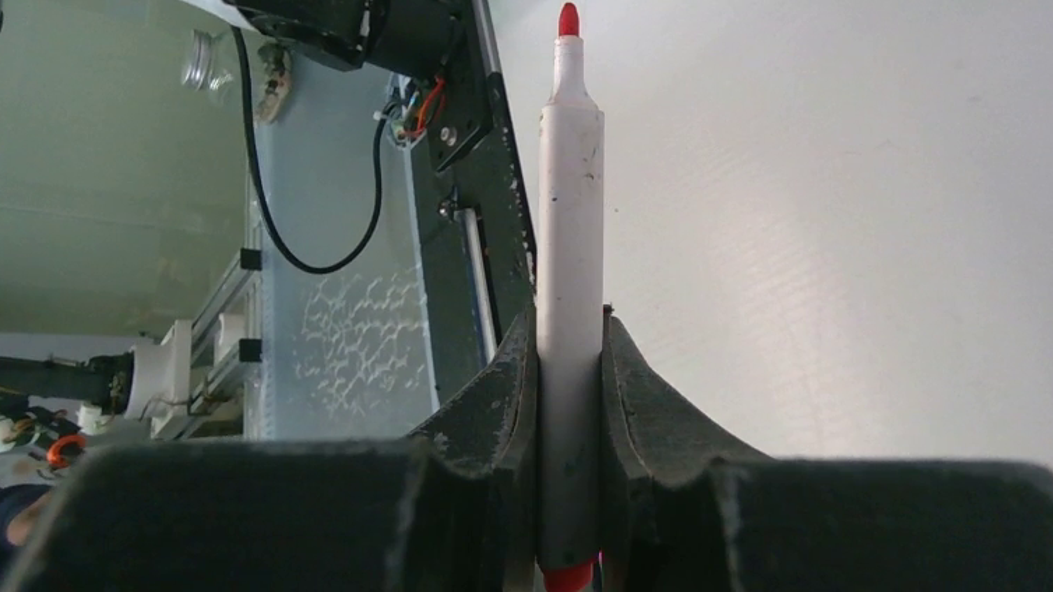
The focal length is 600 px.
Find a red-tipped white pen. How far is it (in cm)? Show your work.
Location: (570, 201)
Edge pixels: (535, 297), (602, 297)
Size in the image = 602 − 535 = 67 px
Actual size ≈ 1.2 cm
Depth = focal length × actual size ÷ size in the image = 600 × 1.2 ÷ 67 = 10.7 cm
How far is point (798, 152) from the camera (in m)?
0.250
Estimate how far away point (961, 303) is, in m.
0.200
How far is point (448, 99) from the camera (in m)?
0.451
